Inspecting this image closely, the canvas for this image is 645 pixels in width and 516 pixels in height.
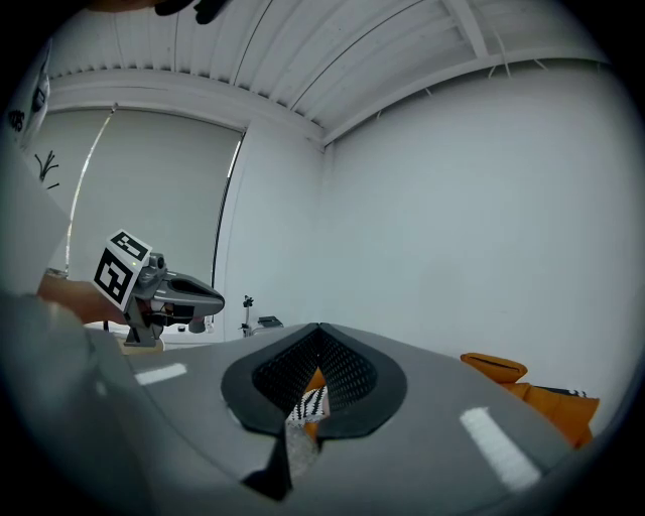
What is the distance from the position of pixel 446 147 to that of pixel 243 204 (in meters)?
1.766

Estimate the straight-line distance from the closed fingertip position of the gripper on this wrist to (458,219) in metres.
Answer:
1.097

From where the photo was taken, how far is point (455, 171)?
750 millimetres

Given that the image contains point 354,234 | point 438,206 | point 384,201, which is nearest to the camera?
point 438,206

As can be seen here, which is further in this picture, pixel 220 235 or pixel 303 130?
pixel 303 130

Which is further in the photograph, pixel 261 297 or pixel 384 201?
pixel 261 297

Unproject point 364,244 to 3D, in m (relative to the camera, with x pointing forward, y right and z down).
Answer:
(1.291, 0.364, -0.093)

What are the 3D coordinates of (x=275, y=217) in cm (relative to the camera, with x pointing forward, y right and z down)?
(150.9, -48.1, -39.1)

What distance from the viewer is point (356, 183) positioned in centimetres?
142.8

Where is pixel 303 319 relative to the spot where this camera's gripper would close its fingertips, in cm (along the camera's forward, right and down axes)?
(160.2, -21.1, 71.4)

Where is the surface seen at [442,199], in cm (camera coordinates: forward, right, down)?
(82.3, 80.0, -37.2)

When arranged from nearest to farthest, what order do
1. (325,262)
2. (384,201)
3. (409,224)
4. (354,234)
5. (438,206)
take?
(438,206)
(409,224)
(384,201)
(354,234)
(325,262)

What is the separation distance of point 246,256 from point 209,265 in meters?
0.392

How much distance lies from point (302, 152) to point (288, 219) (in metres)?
0.881

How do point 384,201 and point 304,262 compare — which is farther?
point 304,262

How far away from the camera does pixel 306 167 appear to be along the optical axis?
1693mm

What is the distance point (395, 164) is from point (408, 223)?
54.2 centimetres

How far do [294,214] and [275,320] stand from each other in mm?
1130

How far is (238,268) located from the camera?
4.328ft

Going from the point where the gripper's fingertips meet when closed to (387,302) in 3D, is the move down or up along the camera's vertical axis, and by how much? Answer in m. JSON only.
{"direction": "down", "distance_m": 0.308}

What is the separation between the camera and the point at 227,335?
1.249m

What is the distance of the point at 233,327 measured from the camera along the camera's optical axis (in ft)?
4.214

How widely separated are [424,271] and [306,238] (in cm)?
121.9

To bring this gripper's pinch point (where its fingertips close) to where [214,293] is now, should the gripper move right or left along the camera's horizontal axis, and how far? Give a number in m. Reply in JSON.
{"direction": "left", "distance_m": 0.164}

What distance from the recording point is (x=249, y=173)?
52.49 inches

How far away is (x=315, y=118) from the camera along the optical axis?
1.540m

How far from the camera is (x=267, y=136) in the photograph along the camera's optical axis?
139.5 cm
